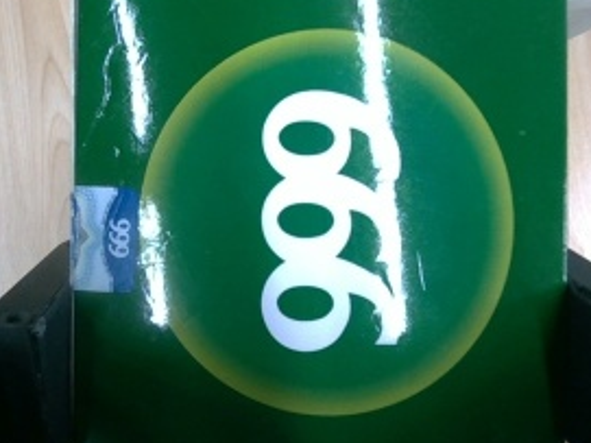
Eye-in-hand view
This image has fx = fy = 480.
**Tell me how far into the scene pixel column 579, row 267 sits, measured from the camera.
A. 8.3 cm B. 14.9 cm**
A.

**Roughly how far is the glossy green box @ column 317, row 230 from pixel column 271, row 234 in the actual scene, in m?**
0.007 m

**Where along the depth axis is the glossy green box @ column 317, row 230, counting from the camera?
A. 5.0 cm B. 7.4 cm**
B.

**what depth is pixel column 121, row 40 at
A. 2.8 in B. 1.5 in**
A.

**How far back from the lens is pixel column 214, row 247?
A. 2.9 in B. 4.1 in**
A.

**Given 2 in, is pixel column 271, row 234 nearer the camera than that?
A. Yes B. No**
B.

